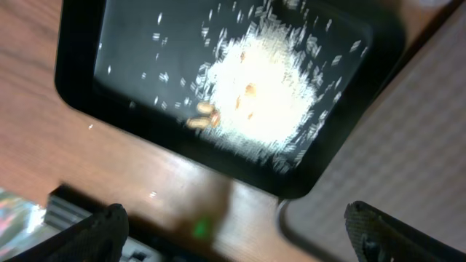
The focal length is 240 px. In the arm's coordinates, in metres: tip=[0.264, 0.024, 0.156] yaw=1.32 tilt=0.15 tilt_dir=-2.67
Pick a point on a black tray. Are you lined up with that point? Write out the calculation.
Black tray: at (113, 95)
Where the gripper would land: (249, 111)
Gap right in the image ~ -0.154 m
Gap up in the image ~ 0.011 m
Image right, in the arm's axes = (cos(yaw), sin(yaw)) = (cos(1.32), sin(1.32)) = (0.248, 0.969)
Image up, in the arm's axes = (-sin(yaw), cos(yaw)) = (-0.969, 0.248)
Move = gap right * image right + gap up * image up = -0.154 * (0.248, 0.969) + 0.011 * (-0.969, 0.248) = (-0.049, -0.146) m
New position = tip + move = (0.264, 0.024) + (-0.049, -0.146) = (0.215, -0.122) m
Length of the move = sqrt((-0.049)**2 + (-0.146)**2) = 0.154 m
Lined up (within 0.02 m)? 0.154 >= 0.02, so no
